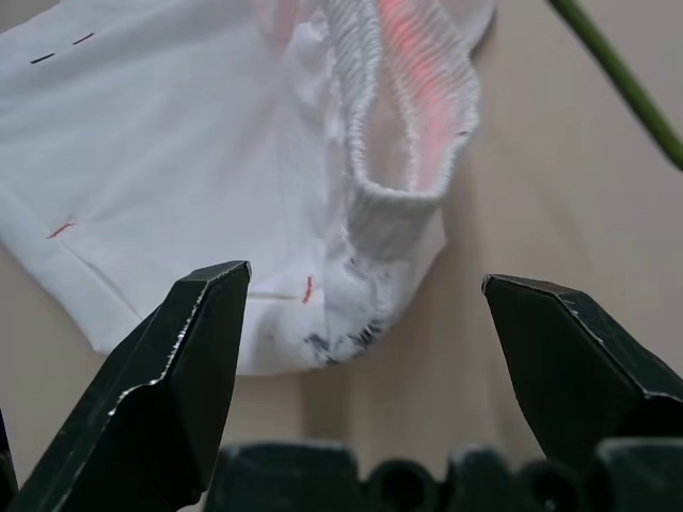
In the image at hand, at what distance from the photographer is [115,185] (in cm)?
19.9

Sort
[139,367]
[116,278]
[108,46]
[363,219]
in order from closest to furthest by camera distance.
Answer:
[139,367] < [363,219] < [116,278] < [108,46]

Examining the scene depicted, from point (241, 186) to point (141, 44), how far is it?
126 millimetres

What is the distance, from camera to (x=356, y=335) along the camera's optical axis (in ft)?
0.299

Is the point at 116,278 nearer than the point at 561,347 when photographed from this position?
No

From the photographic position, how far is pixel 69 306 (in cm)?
17.4

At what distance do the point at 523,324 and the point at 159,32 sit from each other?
0.861ft

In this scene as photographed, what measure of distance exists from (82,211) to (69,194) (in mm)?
13

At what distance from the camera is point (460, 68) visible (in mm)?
101

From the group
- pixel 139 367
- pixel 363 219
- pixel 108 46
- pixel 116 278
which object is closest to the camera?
pixel 139 367

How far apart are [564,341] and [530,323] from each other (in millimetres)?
11

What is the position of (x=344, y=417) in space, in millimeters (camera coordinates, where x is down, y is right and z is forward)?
(51, 2, 130)

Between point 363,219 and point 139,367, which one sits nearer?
point 139,367

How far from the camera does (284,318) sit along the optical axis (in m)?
0.111

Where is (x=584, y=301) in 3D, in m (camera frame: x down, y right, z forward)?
(0.008, 0.043, 0.073)

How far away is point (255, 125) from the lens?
21.4cm

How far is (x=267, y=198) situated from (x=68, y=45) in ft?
0.569

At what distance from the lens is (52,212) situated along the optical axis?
0.192 metres

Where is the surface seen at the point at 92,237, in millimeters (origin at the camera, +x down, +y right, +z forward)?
(-7, -109, 186)

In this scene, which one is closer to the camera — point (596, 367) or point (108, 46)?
point (596, 367)

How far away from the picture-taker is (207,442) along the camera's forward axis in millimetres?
67

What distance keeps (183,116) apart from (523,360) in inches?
7.97

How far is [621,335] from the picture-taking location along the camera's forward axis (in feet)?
0.217
